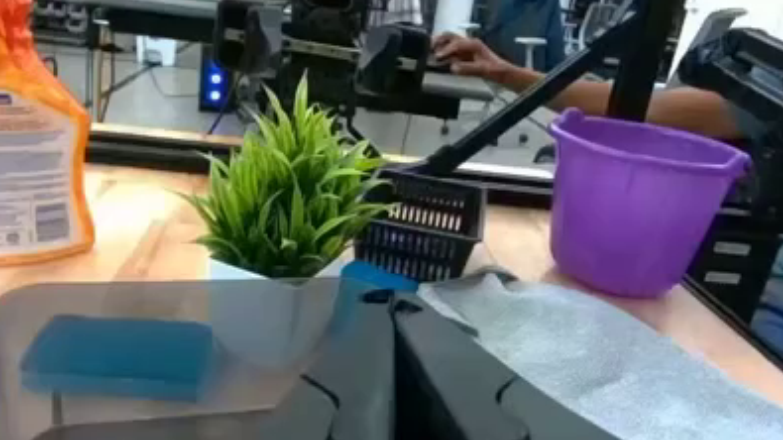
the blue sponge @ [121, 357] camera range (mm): 327
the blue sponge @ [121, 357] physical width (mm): 40
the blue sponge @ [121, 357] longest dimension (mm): 91
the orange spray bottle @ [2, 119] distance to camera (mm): 455
